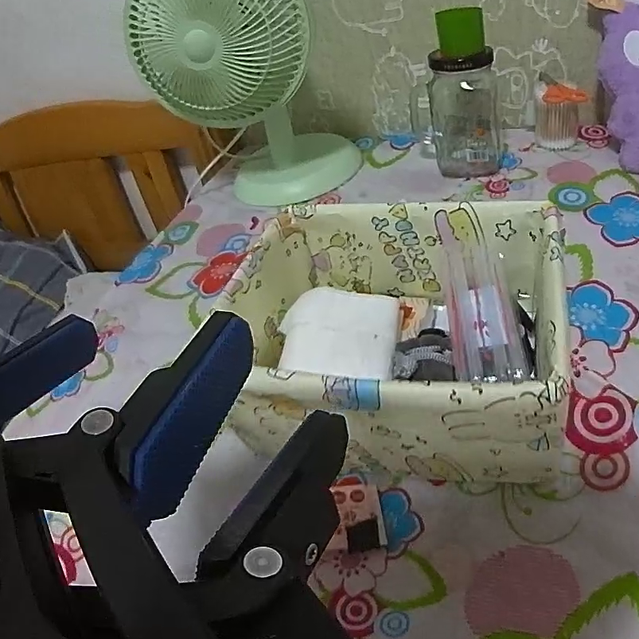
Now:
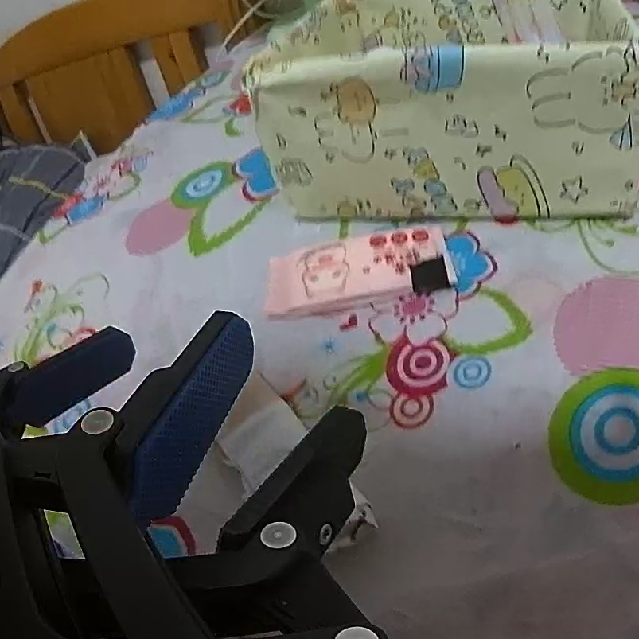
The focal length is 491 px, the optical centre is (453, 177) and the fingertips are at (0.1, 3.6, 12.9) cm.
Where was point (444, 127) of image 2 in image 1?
[369, 430]
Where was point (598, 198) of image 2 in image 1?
[519, 475]
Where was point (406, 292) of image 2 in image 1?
[344, 549]
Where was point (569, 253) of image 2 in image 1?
[489, 520]
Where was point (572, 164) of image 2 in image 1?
[491, 459]
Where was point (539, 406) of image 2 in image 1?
out of view
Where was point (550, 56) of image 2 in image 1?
[462, 399]
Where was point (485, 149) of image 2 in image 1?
[409, 446]
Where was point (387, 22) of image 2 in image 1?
[334, 243]
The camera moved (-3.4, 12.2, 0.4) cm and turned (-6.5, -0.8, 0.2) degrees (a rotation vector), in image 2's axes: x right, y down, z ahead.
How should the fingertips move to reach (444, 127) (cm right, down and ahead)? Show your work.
In image 1: (369, 430)
Lens distortion: too large to triangulate
Depth by eye ≈ 22.5 cm
Right of the camera = (x - centre x) × depth / focal length = (444 - 453) × 22.5 / 491 = -0.4 cm
Down from the camera = (y - centre y) × depth / focal length = (127 - 177) × 22.5 / 491 = -2.3 cm
Offset = (right, down, depth) - fingertips = (-0.4, -2.3, 22.5) - (0.1, 3.6, 12.9) = (-0.5, -5.9, 9.6) cm
Would the fingertips close on that exact spot? no
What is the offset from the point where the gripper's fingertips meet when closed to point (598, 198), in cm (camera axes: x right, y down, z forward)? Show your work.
In image 1: (519, 475)
Lens distortion: too large to triangulate
Depth by eye ≈ 23.8 cm
Right of the camera ≈ 7.2 cm
Down from the camera ≈ 1.0 cm
Offset = (right, down, depth) - fingertips = (7.2, 1.0, 23.8) - (0.1, 3.6, 12.9) = (7.1, -2.6, 10.9) cm
Would the fingertips close on that exact spot? no
